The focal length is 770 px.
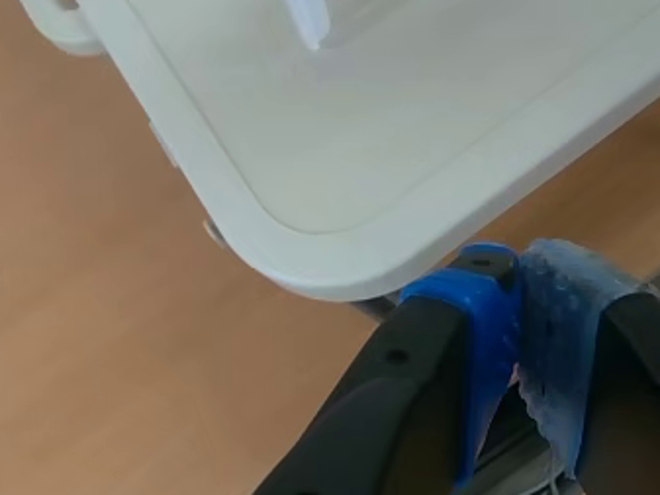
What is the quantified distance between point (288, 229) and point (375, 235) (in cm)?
3.7

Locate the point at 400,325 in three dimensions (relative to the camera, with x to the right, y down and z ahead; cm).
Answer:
(0.9, 1.0, 10.2)

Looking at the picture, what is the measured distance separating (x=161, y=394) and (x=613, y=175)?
0.351 meters

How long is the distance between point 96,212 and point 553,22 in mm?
425

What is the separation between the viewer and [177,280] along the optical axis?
23.31 inches

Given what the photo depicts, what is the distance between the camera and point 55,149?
659 mm

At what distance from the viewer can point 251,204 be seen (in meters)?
0.332

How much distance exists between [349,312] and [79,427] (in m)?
0.215

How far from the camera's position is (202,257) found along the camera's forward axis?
590 mm

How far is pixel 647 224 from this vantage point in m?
0.473

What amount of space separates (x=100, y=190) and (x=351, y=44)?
0.351 metres

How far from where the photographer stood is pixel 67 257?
0.628m

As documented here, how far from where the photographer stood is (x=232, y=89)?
35.2 cm

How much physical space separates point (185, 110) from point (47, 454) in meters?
0.341

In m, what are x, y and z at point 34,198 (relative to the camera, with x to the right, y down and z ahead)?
(-0.232, -0.039, 0.653)

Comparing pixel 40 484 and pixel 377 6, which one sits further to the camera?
pixel 40 484

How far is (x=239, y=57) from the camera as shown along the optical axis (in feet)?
1.168

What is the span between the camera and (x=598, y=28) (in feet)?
0.990

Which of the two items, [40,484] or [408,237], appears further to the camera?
[40,484]

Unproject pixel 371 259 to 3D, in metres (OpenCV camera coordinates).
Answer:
(0.017, 0.005, 0.309)

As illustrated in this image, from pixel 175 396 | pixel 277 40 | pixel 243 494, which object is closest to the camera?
pixel 277 40

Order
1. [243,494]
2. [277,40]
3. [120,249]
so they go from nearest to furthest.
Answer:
[277,40], [243,494], [120,249]

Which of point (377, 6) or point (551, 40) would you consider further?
point (377, 6)
